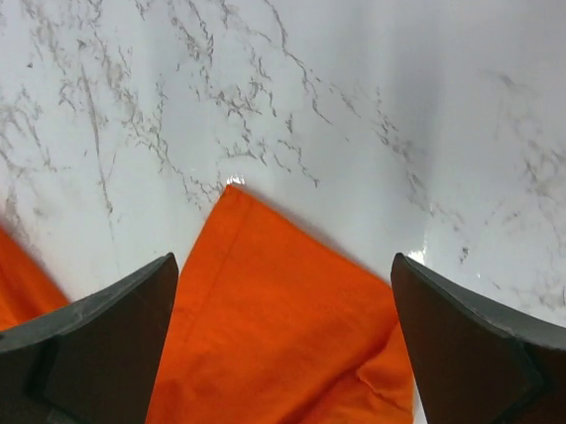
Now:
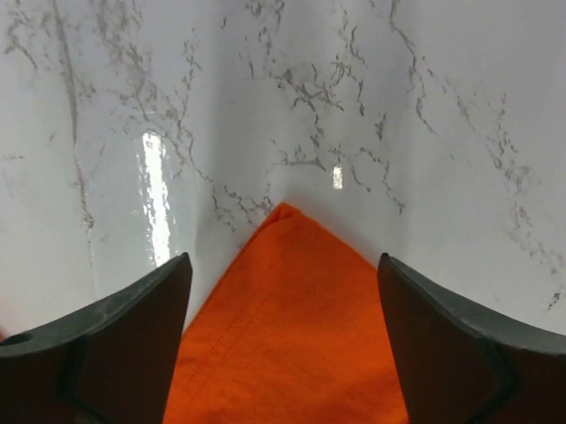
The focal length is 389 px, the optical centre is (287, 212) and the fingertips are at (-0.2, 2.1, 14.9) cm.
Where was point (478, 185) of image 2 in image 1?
[372, 159]
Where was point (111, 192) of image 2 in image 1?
[121, 186]
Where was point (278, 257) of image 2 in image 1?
[231, 227]
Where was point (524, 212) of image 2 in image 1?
[417, 178]
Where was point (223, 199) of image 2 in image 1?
[190, 186]
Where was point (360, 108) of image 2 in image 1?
[273, 111]
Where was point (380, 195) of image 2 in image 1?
[298, 174]
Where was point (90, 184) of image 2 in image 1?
[109, 182]
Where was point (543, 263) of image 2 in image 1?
[445, 221]
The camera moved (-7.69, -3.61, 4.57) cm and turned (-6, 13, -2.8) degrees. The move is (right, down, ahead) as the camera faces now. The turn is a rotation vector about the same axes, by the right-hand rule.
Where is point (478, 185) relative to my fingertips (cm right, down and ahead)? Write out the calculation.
In image 1: (372, 159)
Lens distortion: small
With the camera's turn undone = (372, 159) rotated by (6, -13, 2.8) degrees = (287, 120)
Disparity in x = 287 - 478 = -191 px
Pixels from centre = 287 - 287 = 0 px
Depth = (focal length * move right - pixels from centre * move ahead) / disparity = (389 * (-7.69) - 0 * 4.57) / (-191) = (-2991.41 - 0) / (-191) = -2991.41 / (-191) = 15.7 cm
Right of the camera = (x - centre x) * depth / focal length = (478 - 287) * 15.7 / 389 = 7.7 cm
Down from the camera = (y - centre y) * depth / focal length = (185 - 212) * 15.7 / 389 = -1.1 cm
Offset = (right, down, depth) - fingertips = (7.7, -1.1, 15.7) - (-0.2, 2.1, 14.9) = (7.9, -3.2, 0.8) cm
Between the fingers? no
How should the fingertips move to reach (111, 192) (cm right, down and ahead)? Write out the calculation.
In image 1: (121, 186)
Lens distortion: small
With the camera's turn undone = (121, 186) rotated by (6, -13, 2.8) degrees = (2, 126)
Disparity in x = 2 - 111 = -109 px
Pixels from centre = 2 - 287 = -285 px
Depth = (focal length * move right - pixels from centre * move ahead) / disparity = (389 * (-7.69) - (-285) * 4.57) / (-109) = (-2991.41 - (-1302.45)) / (-109) = -1688.96 / (-109) = 15.5 cm
Right of the camera = (x - centre x) * depth / focal length = (111 - 287) * 15.5 / 389 = -7.0 cm
Down from the camera = (y - centre y) * depth / focal length = (192 - 212) * 15.5 / 389 = -0.8 cm
Offset = (right, down, depth) - fingertips = (-7.0, -0.8, 15.5) - (-0.2, 2.1, 14.9) = (-6.8, -2.9, 0.6) cm
Between the fingers? no
